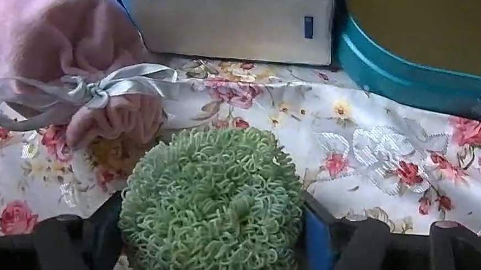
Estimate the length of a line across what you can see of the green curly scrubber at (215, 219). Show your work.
True size ~ 5.2 cm
Edge pixels: (119, 217), (303, 221)
Size in pixels = sqrt((303 - 119)**2 + (221 - 217)**2) = 184 px
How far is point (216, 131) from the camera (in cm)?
12.6
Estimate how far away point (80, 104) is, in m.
0.16
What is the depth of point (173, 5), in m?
0.18
